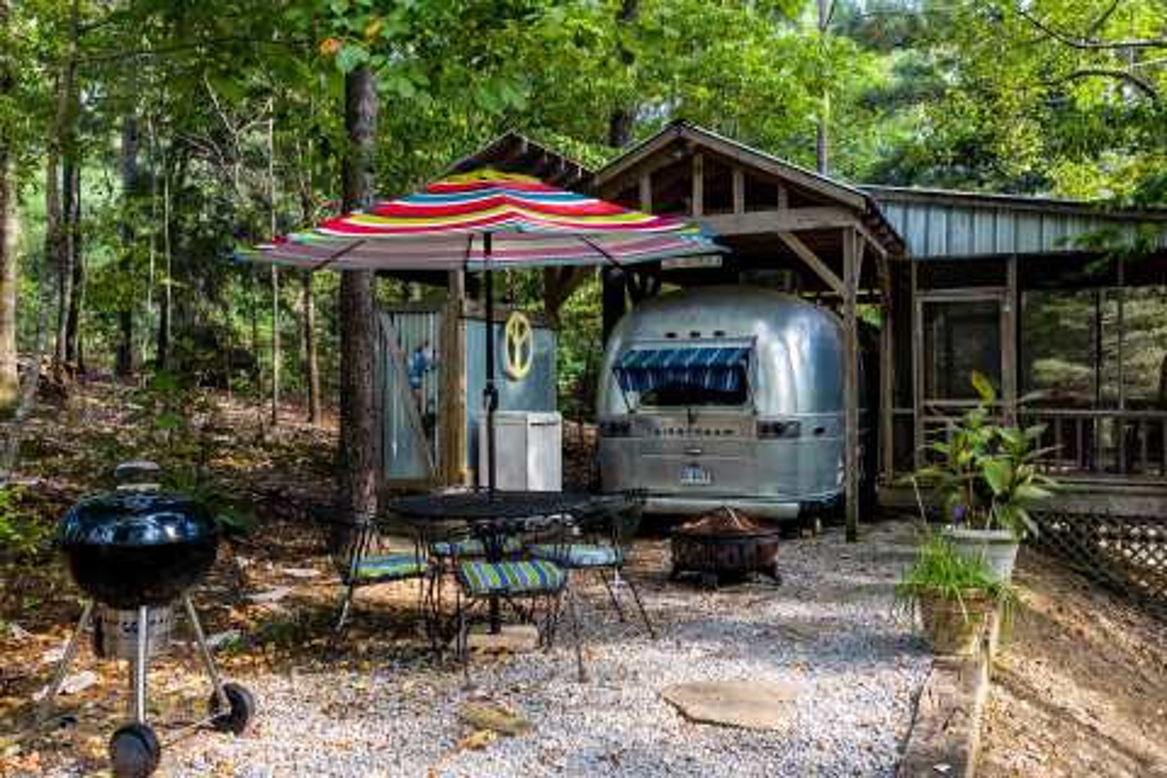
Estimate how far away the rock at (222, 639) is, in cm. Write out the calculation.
Edge pixels: (206, 643), (242, 634)
Actual size: about 21.0 cm
Size in pixels = sqrt((242 - 206)^2 + (643 - 634)^2) = 37 px
Focal length: about 1020 px
Distance = focal length * actual size / size in pixels = 1020 * 21.0 / 37 = 578.9 cm
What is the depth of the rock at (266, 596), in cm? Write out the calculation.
Edge pixels: (249, 601), (291, 587)
Actual size: about 30.5 cm
Size in pixels = sqrt((291 - 249)^2 + (601 - 587)^2) = 44 px
Distance = focal length * actual size / size in pixels = 1020 * 30.5 / 44 = 707.0 cm
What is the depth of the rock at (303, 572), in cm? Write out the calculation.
Edge pixels: (281, 572), (321, 572)
Actual size: about 30.6 cm
Size in pixels = 321 - 281 = 40 px
Distance = focal length * actual size / size in pixels = 1020 * 30.6 / 40 = 780.3 cm
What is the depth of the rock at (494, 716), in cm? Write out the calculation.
Edge pixels: (458, 712), (530, 727)
Actual size: about 33.3 cm
Size in pixels = sqrt((530 - 458)^2 + (727 - 712)^2) = 74 px
Distance = focal length * actual size / size in pixels = 1020 * 33.3 / 74 = 459.0 cm
